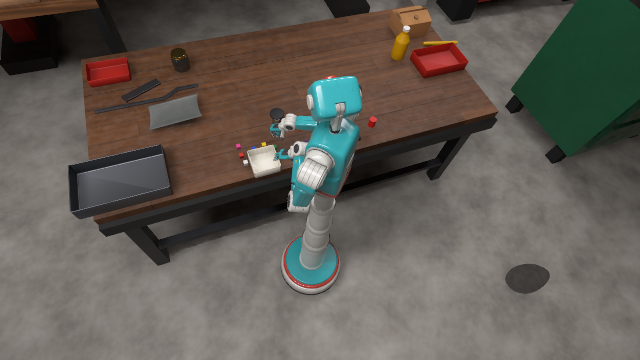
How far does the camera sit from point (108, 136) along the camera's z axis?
1.854 m

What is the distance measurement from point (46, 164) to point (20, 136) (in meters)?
0.377

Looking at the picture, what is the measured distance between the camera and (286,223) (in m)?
2.610

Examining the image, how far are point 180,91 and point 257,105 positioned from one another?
453mm

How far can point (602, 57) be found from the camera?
2491 millimetres

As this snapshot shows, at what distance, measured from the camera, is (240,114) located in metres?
2.006

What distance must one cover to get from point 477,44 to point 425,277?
275.7cm

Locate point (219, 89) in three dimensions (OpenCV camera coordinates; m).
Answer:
(-0.591, -0.532, 2.088)

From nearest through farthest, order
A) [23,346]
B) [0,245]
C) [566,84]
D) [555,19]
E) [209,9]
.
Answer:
[23,346] → [0,245] → [566,84] → [209,9] → [555,19]

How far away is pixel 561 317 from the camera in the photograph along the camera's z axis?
7.985 ft

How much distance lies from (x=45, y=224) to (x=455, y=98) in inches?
112.92

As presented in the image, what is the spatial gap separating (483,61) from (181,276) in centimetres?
353.5

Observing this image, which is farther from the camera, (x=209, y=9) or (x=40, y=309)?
(x=209, y=9)

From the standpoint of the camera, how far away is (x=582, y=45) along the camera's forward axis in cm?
259.5

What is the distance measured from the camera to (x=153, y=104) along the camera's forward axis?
1.988 metres

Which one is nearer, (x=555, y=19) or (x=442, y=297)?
(x=442, y=297)

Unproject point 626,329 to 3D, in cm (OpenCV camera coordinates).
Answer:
(209.8, 102.3, 243.1)

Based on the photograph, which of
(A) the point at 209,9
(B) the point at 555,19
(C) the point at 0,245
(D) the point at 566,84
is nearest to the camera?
(C) the point at 0,245

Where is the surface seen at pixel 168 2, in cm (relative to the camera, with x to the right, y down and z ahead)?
(-161.5, -189.3, 378.7)

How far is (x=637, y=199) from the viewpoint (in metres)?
3.003

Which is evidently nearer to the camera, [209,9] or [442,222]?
[442,222]

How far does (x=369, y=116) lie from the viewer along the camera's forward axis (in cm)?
208.4

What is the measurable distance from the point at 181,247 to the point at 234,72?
48.62 inches
